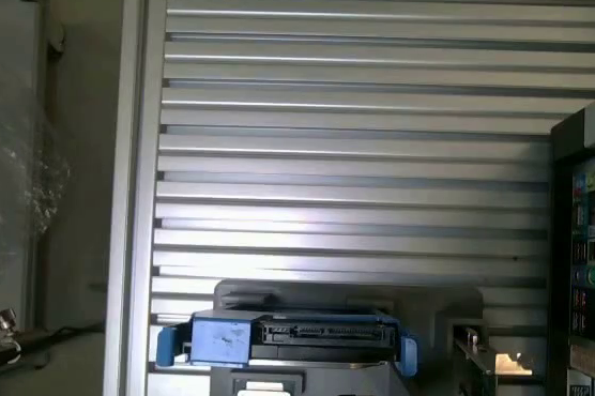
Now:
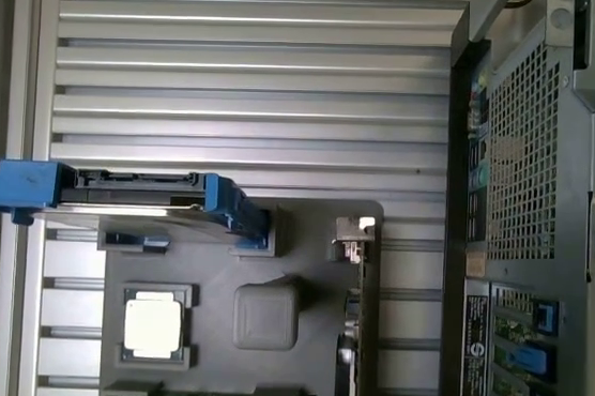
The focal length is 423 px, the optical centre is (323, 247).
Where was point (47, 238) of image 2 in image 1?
[151, 323]
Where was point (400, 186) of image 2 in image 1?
[498, 273]
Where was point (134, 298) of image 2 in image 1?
[244, 388]
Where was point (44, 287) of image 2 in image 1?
[148, 371]
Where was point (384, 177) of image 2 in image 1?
[483, 263]
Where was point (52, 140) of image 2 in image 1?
[154, 226]
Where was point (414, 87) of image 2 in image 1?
[511, 175]
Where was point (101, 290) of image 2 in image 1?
[206, 374]
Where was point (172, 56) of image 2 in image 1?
[272, 142]
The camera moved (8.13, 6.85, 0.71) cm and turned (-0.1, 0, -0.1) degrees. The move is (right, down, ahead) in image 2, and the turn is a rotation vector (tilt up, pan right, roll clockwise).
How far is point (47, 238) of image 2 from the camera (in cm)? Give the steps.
Match in image 1: (151, 323)
Lens distortion: small
Without the rotation = (151, 323) rotated by (0.1, 0, 0.1) degrees = (151, 322)
Parallax in x = 151 - 47 = 104 px
Pixels from centre = 151 - 323 = -172 px
Depth = (focal length · move right - pixels from centre · move ahead) / parallax = (423 · 8.13 - (-172) · 0.71) / 104 = (3438.99 - (-122.12)) / 104 = 3561.11 / 104 = 34.2 cm
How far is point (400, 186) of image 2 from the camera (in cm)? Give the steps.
Match in image 1: (498, 273)
Lens distortion: small
Without the rotation = (498, 273) rotated by (0.1, 0, 0.1) degrees = (498, 273)
Parallax in x = 498 - 400 = 98 px
Pixels from centre = 498 - 323 = 175 px
Depth = (focal length · move right - pixels from centre · move ahead) / parallax = (423 · 8.13 - 175 · 0.71) / 98 = (3438.99 - 124.25) / 98 = 3314.74 / 98 = 33.8 cm
